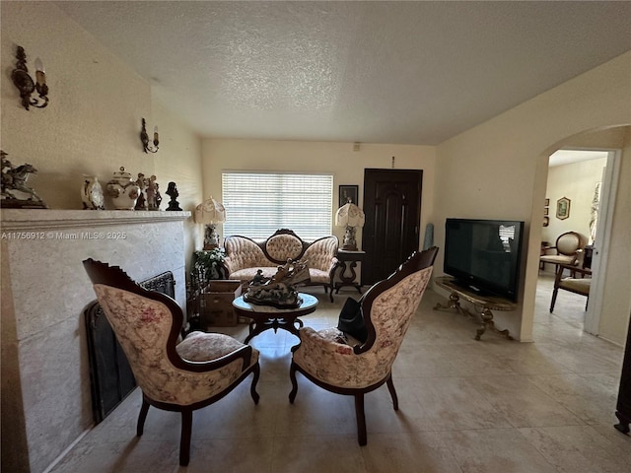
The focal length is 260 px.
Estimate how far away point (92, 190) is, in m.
1.699
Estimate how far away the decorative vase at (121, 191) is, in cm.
200.6
